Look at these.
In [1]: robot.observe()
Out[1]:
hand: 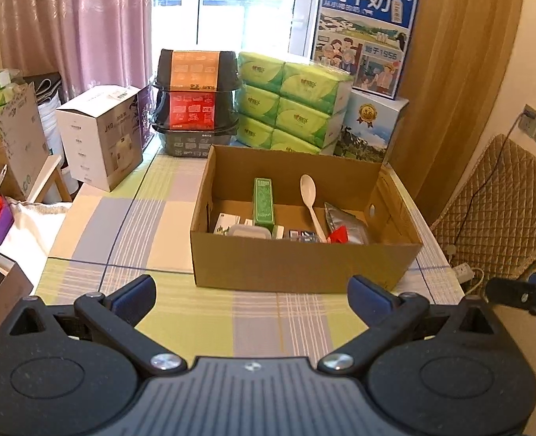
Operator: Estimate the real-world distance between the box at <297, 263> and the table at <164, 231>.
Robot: ~26.4 centimeters
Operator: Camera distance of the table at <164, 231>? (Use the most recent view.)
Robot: 52.2 centimeters from the camera.
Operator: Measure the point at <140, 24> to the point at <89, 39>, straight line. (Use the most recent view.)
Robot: It comes to 29.1 centimeters.
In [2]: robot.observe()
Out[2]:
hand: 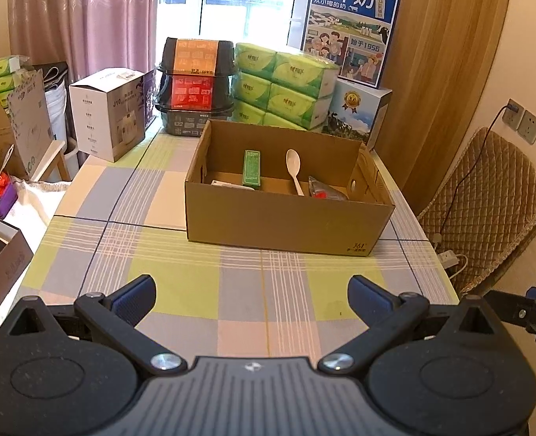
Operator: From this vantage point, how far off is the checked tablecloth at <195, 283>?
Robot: Around 44.2 centimeters.
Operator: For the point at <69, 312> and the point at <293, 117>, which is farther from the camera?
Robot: That would be the point at <293, 117>.
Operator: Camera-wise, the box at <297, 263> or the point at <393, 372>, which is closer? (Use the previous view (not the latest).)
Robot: The point at <393, 372> sits closer.
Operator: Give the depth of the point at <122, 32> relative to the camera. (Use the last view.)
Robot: 122.3 centimeters from the camera.
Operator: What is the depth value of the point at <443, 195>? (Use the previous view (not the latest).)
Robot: Roughly 107.3 centimeters.
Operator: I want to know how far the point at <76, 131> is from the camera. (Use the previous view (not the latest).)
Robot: 47.7 centimeters or so.
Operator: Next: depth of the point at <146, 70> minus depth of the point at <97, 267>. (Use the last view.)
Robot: The point at <146, 70> is farther by 97.0 centimeters.
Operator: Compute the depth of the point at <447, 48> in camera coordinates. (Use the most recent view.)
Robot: 71.3 centimeters or so.
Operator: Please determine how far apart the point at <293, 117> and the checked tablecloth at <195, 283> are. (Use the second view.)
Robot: They're about 46.5 centimeters apart.
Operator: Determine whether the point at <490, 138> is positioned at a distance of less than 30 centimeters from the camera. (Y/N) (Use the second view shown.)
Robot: N
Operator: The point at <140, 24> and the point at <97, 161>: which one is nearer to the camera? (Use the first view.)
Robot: The point at <97, 161> is the nearer one.
